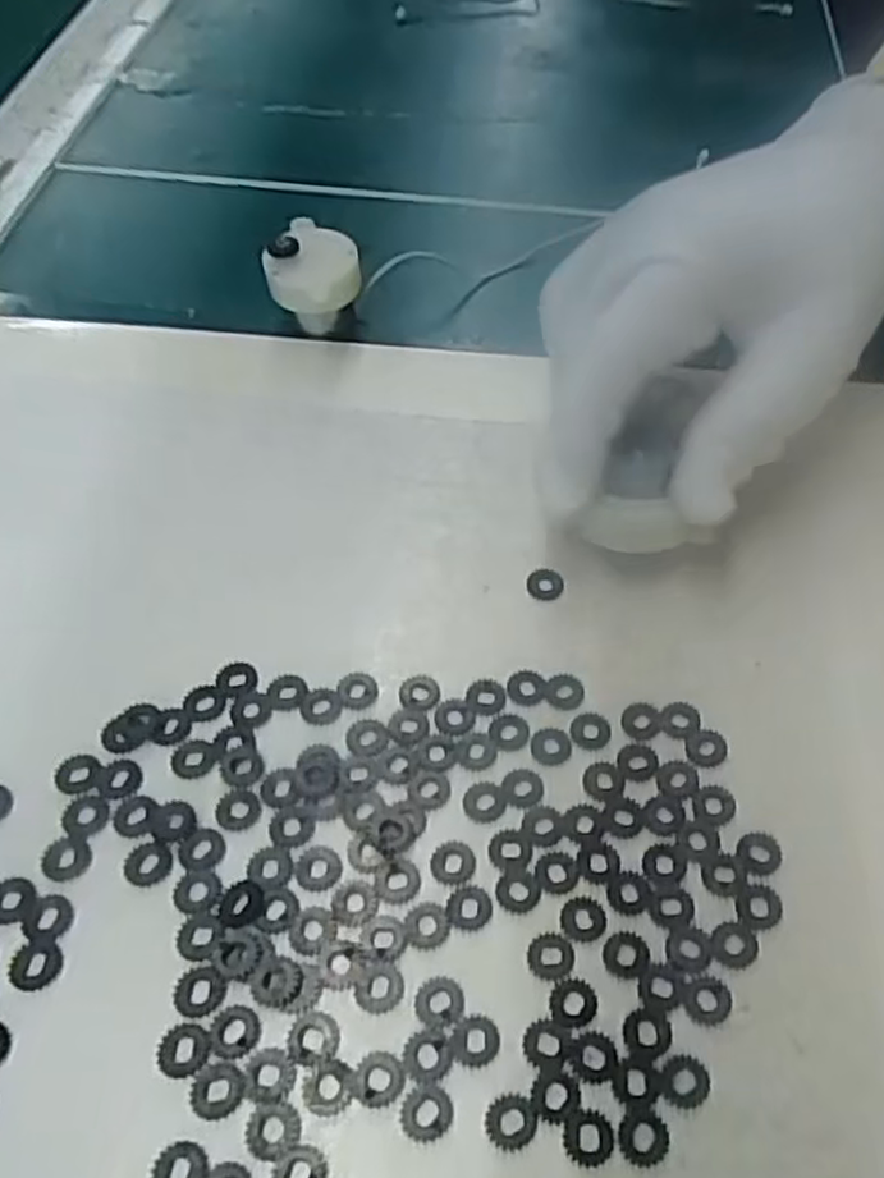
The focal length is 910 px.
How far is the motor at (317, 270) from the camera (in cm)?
32.0
